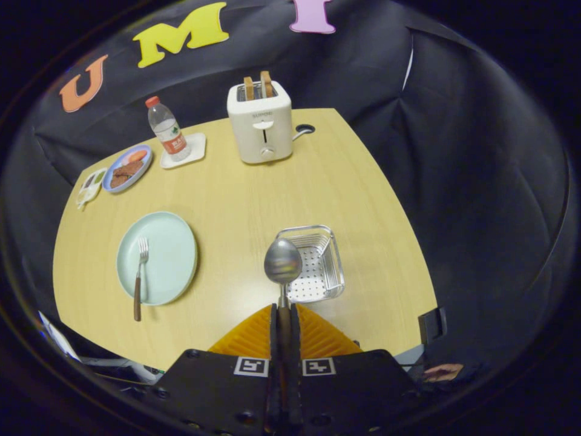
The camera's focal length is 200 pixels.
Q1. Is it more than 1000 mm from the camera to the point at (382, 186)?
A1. No

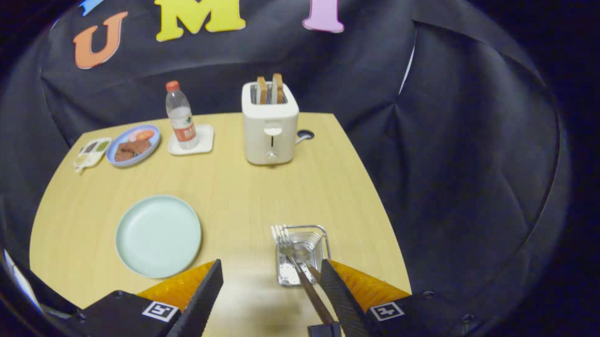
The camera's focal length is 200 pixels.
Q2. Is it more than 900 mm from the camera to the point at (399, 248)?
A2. No

